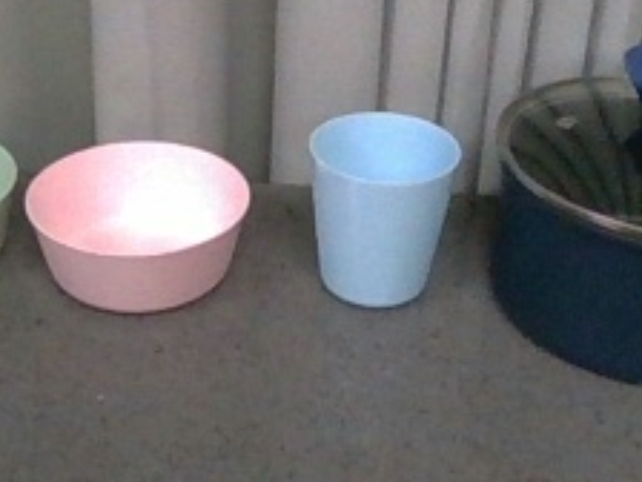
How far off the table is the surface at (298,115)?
4.5 cm.
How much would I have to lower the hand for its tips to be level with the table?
27.5 cm.
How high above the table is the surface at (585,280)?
5.0 cm.
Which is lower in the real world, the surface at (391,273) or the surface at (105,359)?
The surface at (105,359).
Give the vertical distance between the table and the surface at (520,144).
8.7 cm.
